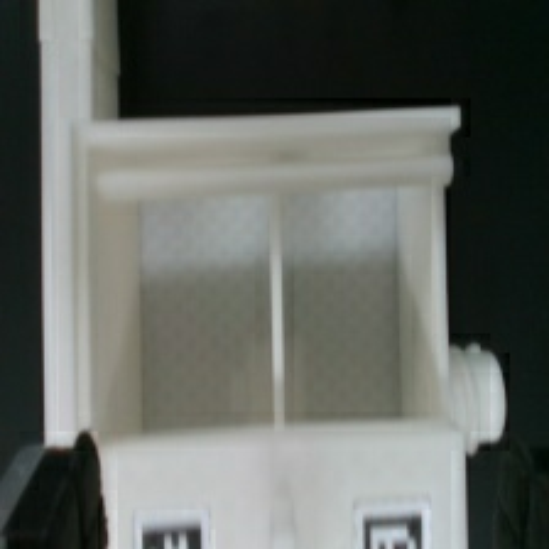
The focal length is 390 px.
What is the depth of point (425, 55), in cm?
19.2
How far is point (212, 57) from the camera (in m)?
0.189
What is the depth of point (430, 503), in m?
0.132
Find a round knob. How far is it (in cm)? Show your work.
Location: (474, 388)
Opposite edges: (449, 399), (506, 399)
Apparent span = 506 - 449 = 57 px
Actual span ≈ 2.4 cm
Depth = focal length · actual span / apparent span = 390 · 2.4 / 57 = 16.4 cm
